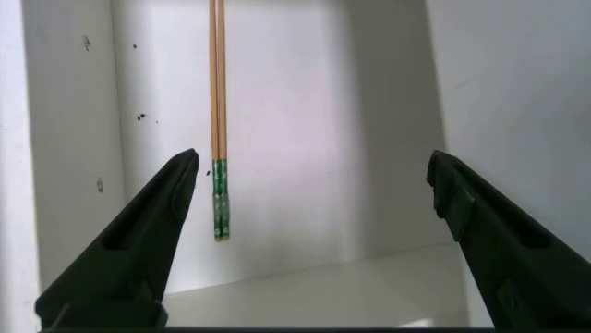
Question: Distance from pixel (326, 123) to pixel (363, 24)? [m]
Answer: 0.125

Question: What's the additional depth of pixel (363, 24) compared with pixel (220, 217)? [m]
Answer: 0.049

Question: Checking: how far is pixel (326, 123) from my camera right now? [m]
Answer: 0.323

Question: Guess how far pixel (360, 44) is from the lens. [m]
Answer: 0.338

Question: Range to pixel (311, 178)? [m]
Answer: 0.315

